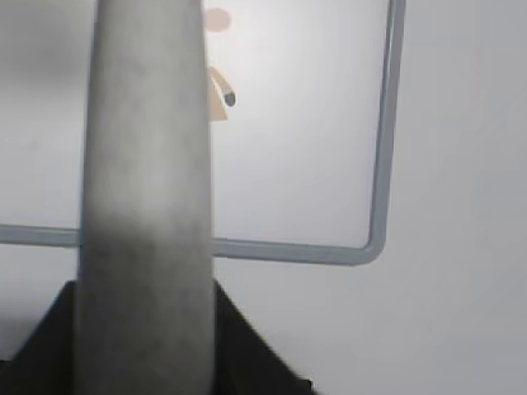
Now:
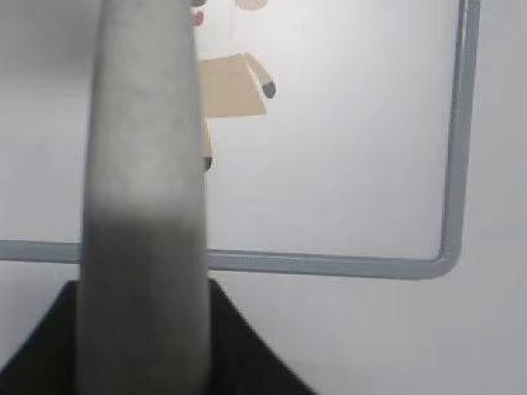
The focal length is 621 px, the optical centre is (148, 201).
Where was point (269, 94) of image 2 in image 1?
[230, 103]
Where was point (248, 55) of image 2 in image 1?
[213, 69]
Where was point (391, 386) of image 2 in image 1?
[328, 354]
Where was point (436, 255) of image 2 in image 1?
[364, 245]
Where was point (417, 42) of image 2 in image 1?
[351, 63]
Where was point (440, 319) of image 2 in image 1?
[368, 296]
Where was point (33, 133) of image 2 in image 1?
[25, 131]
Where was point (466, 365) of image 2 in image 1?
[390, 335]
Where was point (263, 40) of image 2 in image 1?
[225, 57]
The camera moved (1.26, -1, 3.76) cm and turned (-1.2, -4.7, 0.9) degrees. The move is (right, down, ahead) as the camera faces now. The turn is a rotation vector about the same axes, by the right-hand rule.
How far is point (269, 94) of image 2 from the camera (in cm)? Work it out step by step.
Match in image 1: (230, 103)
Lens distortion: small
Corrected for the turn = (230, 103) rotated by (1.2, 4.7, -0.9) degrees = (281, 86)
Disparity in x = 281 - 269 = 12 px
Pixels from centre = 281 - 148 = 133 px
Depth = (focal length * move right - pixels from centre * move ahead) / disparity = (621 * 1.26 - 133 * 3.76) / 12 = (782.46 - 500.08) / 12 = 282.38 / 12 = 23.5 cm
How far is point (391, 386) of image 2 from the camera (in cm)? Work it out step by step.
Match in image 1: (328, 354)
Lens distortion: small
Corrected for the turn = (328, 354) rotated by (1.2, 4.7, -0.9) degrees = (386, 341)
Disparity in y = 341 - 386 = -45 px
Pixels from centre = 341 - 201 = 140 px
Depth = (focal length * move down - pixels from centre * move ahead) / disparity = (621 * (-1) - 140 * 3.76) / (-45) = (-621 - 526.4) / (-45) = -1147.4 / (-45) = 25.5 cm
